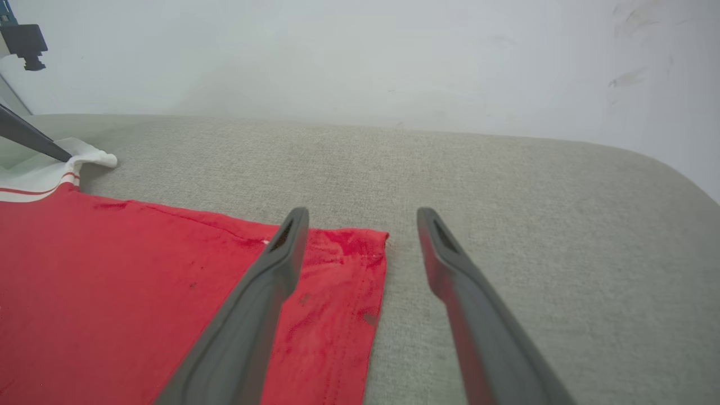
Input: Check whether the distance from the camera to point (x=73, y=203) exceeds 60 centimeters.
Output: no
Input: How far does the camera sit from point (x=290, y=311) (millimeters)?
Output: around 154 millimeters
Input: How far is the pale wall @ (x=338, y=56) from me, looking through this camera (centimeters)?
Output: around 47.5 centimeters
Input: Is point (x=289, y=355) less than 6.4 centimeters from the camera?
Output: no
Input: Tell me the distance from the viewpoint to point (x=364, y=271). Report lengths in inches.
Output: around 6.7 inches
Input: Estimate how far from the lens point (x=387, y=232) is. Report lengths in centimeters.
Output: around 19.3 centimeters
